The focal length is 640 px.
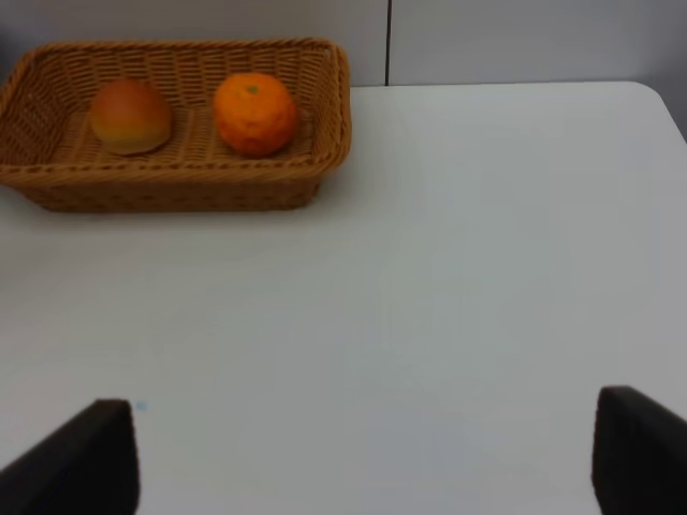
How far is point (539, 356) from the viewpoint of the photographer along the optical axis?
437 mm

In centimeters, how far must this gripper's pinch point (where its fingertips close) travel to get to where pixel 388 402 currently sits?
30.4

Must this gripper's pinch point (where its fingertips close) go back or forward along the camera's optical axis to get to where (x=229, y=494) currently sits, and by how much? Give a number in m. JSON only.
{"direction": "forward", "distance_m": 0.261}

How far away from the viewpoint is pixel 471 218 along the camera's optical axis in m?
0.531

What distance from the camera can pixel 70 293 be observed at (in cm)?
49.1

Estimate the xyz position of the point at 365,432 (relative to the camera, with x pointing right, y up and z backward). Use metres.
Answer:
(0.014, -0.106, -0.403)

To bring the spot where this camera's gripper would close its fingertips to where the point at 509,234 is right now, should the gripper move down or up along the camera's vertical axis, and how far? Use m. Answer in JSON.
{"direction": "up", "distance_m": 0.053}

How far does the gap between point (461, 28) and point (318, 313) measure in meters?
0.322

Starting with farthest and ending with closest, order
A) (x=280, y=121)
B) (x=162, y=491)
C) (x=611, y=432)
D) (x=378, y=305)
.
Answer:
1. (x=280, y=121)
2. (x=378, y=305)
3. (x=162, y=491)
4. (x=611, y=432)

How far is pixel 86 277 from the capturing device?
0.501 meters

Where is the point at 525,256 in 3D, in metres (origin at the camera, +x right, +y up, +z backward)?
(0.141, 0.004, -0.500)

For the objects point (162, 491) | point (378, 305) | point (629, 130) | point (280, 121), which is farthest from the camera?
point (629, 130)

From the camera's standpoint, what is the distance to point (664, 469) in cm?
9.5

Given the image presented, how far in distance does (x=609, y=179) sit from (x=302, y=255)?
0.891ft

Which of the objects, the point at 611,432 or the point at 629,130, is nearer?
the point at 611,432

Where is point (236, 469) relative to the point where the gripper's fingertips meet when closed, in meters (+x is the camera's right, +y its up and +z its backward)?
(-0.068, -0.094, -0.271)

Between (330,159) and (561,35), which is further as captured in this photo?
(561,35)

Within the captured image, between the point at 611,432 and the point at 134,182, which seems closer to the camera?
the point at 611,432

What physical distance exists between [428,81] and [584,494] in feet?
1.408

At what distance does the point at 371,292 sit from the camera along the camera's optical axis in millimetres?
481

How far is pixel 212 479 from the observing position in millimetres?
387

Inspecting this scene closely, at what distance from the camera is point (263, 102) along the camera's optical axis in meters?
0.539

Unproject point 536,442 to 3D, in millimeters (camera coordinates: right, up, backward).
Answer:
(118, -109, -396)

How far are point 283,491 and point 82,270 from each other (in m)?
0.245

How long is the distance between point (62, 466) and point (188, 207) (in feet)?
1.493

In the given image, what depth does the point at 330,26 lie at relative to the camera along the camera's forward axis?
0.610 metres

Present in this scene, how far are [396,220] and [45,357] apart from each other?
0.281 m
